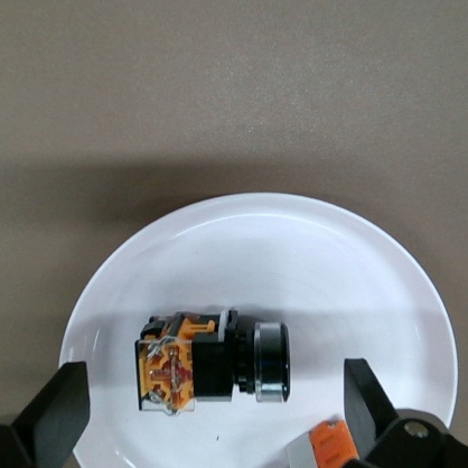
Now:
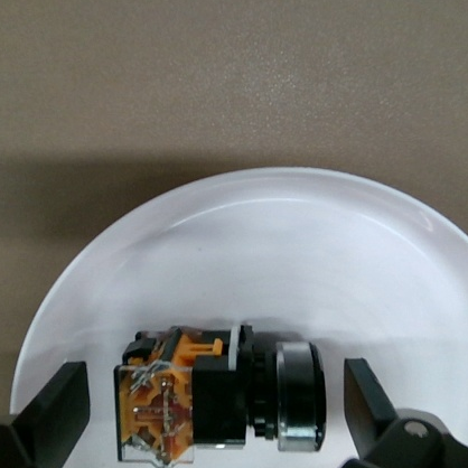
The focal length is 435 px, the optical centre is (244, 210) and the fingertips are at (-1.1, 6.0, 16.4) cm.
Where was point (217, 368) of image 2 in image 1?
[210, 341]
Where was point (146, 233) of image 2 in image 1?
[156, 242]
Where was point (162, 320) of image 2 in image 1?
[170, 307]
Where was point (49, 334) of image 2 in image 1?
[86, 315]
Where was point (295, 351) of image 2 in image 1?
[268, 328]
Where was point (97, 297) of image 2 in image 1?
[121, 290]
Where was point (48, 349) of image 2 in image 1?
[86, 327]
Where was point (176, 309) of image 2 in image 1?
[180, 297]
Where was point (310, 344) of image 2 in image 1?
[281, 323]
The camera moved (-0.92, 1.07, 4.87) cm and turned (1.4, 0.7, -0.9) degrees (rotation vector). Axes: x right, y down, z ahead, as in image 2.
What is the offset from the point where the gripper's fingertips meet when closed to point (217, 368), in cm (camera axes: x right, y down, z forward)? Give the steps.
In image 1: (210, 341)
Lens distortion: small
With the camera's turn undone = (210, 341) rotated by (-1.4, -0.7, 0.9) degrees = (202, 352)
Parallax in y = 352 - 368 = -16 px
Pixels from centre = 352 - 210 = 142 px
Depth = (focal length * move down - pixels from centre * move ahead) / parallax = (435 * 1.07 - 142 * 4.87) / (-16) = (465.45 - 691.54) / (-16) = -226.09 / (-16) = 14.1 cm
Right of the camera = (x - centre x) * depth / focal length = (217 - 244) * 14.1 / 435 = -0.9 cm
Down from the camera = (y - centre y) * depth / focal length = (368 - 210) * 14.1 / 435 = 5.1 cm
From the fingertips = (right, down, depth) - fingertips = (-0.9, 5.1, 14.1) - (-1.1, 6.0, 16.4) = (0.2, -0.9, -2.3) cm
Between the fingers? maybe
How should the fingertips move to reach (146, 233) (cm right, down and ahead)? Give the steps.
In image 1: (156, 242)
Lens distortion: small
With the camera's turn undone = (156, 242) rotated by (-1.4, -0.7, 0.9) degrees = (150, 251)
Parallax in y = 251 - 233 = 18 px
Pixels from centre = 251 - 210 = 41 px
Depth = (focal length * move down - pixels from centre * move ahead) / parallax = (435 * 1.07 - 41 * 4.87) / 18 = (465.45 - 199.67) / 18 = 265.78 / 18 = 14.8 cm
Right of the camera = (x - centre x) * depth / focal length = (146 - 244) * 14.8 / 435 = -3.3 cm
Down from the camera = (y - centre y) * depth / focal length = (233 - 210) * 14.8 / 435 = 0.8 cm
From the fingertips = (right, down, depth) - fingertips = (-3.3, 0.8, 14.8) - (-1.1, 6.0, 16.4) = (-2.2, -5.2, -1.6) cm
Between the fingers? no
